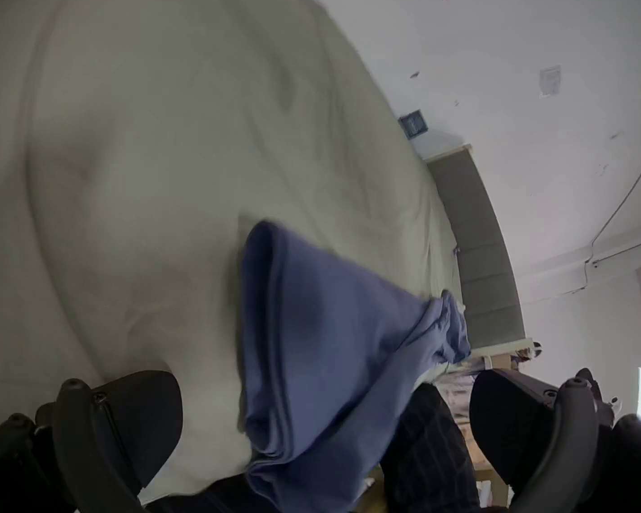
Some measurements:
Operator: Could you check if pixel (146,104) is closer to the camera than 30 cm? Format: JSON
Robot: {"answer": true}
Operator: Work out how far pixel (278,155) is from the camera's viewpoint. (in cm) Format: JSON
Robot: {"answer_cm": 21.7}
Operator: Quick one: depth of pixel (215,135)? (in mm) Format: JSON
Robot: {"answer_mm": 160}
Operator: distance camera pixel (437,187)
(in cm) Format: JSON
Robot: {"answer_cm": 134.7}
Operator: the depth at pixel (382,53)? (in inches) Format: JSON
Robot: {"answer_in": 34.9}
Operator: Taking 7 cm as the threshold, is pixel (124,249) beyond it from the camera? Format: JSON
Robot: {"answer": true}
